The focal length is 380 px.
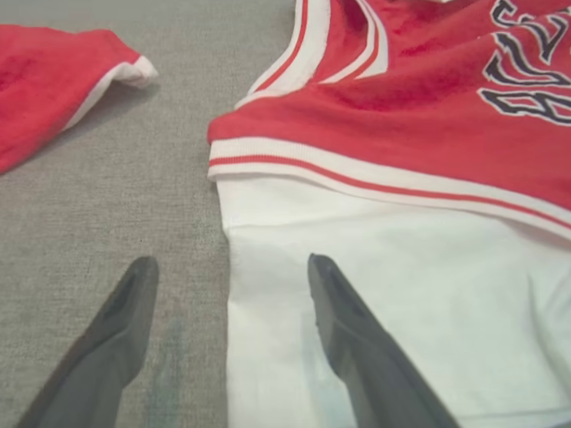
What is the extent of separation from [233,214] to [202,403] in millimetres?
69

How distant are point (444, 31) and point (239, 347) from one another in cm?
23.2

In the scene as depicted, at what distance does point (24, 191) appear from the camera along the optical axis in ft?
0.508

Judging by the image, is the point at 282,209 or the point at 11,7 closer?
the point at 282,209

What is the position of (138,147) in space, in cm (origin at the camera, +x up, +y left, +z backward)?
(3.2, 7.0, -17.6)

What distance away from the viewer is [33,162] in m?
0.166

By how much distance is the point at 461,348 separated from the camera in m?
0.124

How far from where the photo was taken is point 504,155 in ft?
0.575

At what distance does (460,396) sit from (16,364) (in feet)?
0.471

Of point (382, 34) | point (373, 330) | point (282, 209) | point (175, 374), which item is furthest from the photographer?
point (382, 34)

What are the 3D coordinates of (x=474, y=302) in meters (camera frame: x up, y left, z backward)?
(-0.030, -0.063, -0.131)

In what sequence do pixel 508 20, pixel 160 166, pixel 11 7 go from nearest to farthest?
pixel 160 166 < pixel 508 20 < pixel 11 7

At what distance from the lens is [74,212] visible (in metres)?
0.150

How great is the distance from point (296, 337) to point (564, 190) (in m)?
0.116

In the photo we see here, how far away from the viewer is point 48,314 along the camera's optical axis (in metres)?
0.124

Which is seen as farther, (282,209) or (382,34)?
(382,34)

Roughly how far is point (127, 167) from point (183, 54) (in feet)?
0.340

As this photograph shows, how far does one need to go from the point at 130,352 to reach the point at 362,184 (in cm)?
11.2

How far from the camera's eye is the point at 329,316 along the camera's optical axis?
0.281ft

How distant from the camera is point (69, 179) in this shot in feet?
0.529

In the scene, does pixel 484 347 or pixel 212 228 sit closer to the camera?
pixel 484 347

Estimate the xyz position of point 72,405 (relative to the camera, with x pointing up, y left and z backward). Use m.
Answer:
(-0.033, 0.036, -0.058)

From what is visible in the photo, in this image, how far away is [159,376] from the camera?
0.116m
